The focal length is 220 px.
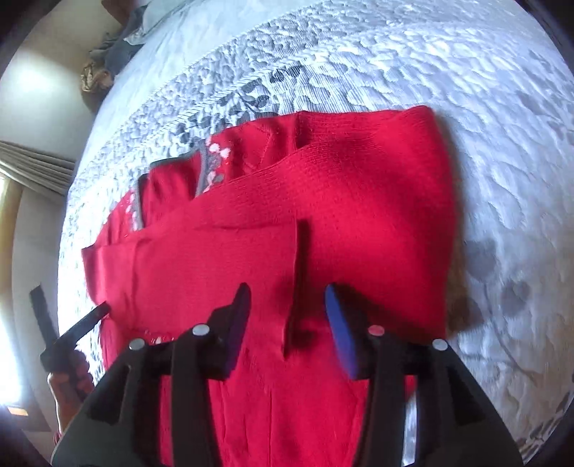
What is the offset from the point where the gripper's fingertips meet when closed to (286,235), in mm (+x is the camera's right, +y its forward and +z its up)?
(-2, 7, 37)

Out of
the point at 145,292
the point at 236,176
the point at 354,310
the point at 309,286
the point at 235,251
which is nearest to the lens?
the point at 354,310

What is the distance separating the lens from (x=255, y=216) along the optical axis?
15.4 centimetres

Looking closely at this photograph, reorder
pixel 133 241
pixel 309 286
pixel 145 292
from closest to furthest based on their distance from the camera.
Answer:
pixel 309 286, pixel 145 292, pixel 133 241

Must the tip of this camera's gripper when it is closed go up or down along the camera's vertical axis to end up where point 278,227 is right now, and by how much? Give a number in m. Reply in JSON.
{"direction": "up", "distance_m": 0.042}

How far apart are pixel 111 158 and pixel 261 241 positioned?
479 mm

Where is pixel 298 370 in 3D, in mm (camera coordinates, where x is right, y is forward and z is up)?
(7, 123, -86)

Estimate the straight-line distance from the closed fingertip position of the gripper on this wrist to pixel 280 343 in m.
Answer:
0.033

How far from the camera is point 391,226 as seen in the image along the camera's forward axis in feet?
0.337

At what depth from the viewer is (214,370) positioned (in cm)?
6.1

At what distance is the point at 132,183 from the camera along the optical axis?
0.943ft

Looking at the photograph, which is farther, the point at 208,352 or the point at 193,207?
the point at 193,207

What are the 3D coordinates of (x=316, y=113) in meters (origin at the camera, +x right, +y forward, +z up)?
(0.023, 0.156, 0.098)

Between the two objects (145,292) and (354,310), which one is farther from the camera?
(145,292)

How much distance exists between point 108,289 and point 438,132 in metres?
0.416

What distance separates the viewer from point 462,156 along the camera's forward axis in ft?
0.324

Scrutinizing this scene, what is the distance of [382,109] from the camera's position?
0.434 feet

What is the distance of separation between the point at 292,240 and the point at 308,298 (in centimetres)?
3.6

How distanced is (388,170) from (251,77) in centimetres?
20.7

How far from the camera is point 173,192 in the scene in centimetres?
21.6

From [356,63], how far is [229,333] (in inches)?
8.85

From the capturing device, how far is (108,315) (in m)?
0.247

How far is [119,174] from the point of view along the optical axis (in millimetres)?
318

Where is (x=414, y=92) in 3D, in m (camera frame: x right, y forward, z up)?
(0.095, 0.120, 0.108)

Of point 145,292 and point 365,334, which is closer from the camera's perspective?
point 365,334

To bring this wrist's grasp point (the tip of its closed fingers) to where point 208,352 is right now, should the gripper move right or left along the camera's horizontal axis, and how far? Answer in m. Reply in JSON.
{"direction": "left", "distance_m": 0.029}

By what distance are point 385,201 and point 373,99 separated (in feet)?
0.308
